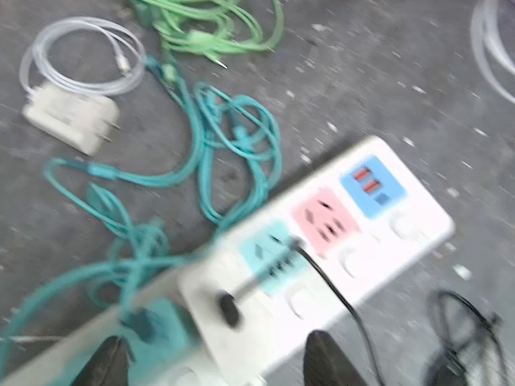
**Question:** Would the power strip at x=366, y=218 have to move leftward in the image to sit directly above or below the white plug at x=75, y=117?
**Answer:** yes

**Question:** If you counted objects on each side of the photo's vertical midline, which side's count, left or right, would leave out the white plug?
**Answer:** right

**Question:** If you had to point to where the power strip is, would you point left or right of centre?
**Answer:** right

